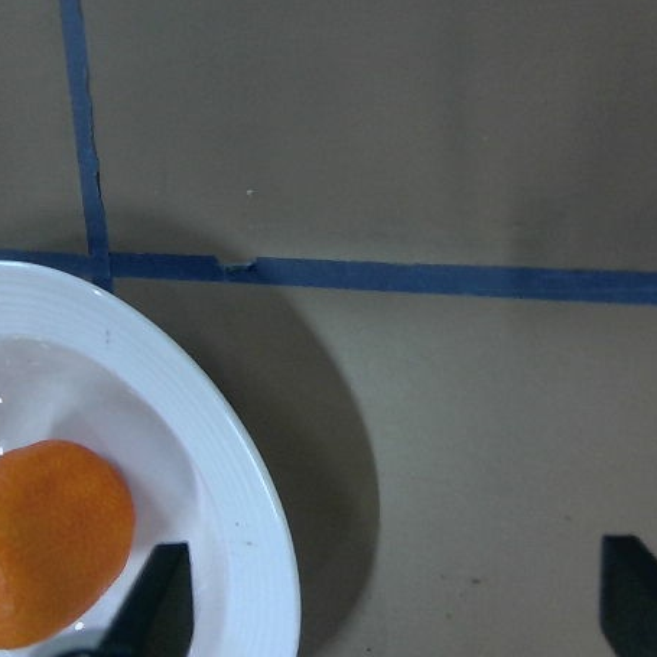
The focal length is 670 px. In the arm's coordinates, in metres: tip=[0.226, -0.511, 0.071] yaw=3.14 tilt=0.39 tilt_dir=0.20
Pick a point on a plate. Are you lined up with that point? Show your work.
Plate: pixel (3, 357)
Going straight down, the gripper lands at: (460, 438)
Offset right in the image ≈ -0.181 m
Offset up in the image ≈ 0.021 m
Image right, in the arm's axes = (cos(yaw), sin(yaw)) = (cos(3.14), sin(3.14)) = (-1.000, 0.002)
Image up, in the arm's axes = (-sin(yaw), cos(yaw)) = (-0.002, -1.000)
Move = offset right × image right + offset up × image up = -0.181 × (-1.000, 0.002) + 0.021 × (-0.002, -1.000) = (0.181, -0.021) m
Target = tip + move = (0.226, -0.511) + (0.181, -0.021) = (0.407, -0.532) m
Length of the move = √(0.181² + (-0.021)²) = 0.182 m
Lined up (within 0.02 m)? 0.182 ≥ 0.02, so no
